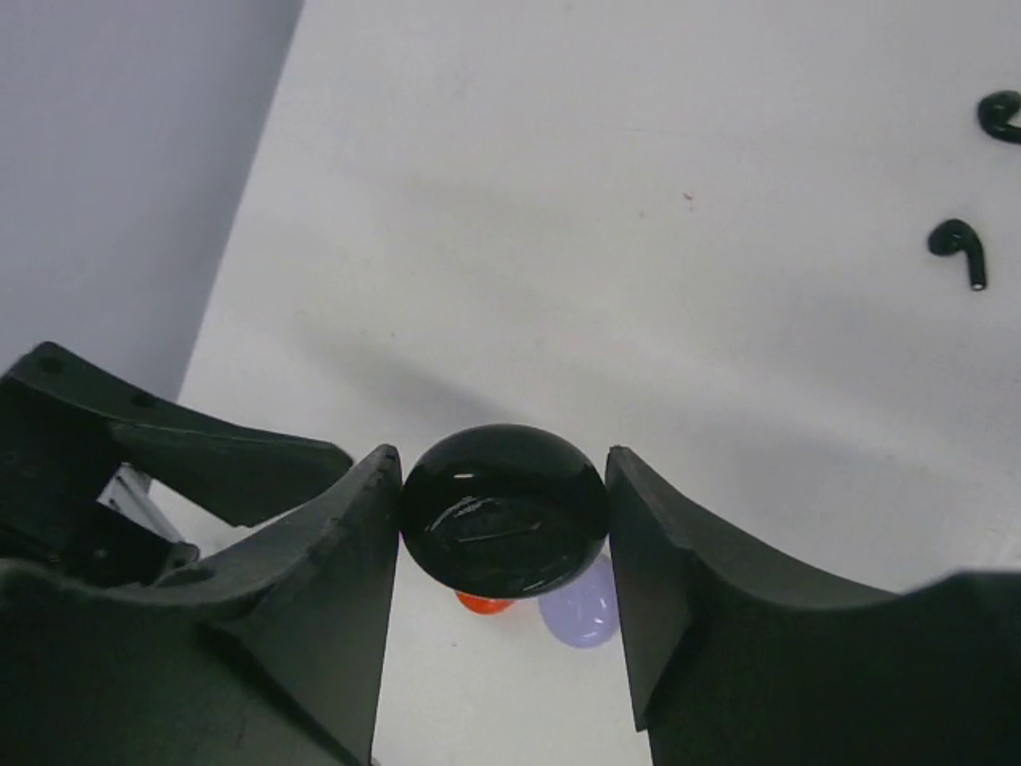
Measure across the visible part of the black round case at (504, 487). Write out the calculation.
True size ≈ 4.1 cm
Edge pixels: (504, 425), (504, 599)
Size in pixels = 599 - 425 = 174 px
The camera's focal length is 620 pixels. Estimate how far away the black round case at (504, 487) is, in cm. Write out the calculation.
Depth = focal length × true size / size in pixels = 620 × 4.1 / 174 = 14.6 cm
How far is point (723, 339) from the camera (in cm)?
32.0
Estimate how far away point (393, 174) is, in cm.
49.7
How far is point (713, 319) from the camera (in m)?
0.324
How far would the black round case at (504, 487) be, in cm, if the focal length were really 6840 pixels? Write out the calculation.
Depth = focal length × true size / size in pixels = 6840 × 4.1 / 174 = 161.2 cm
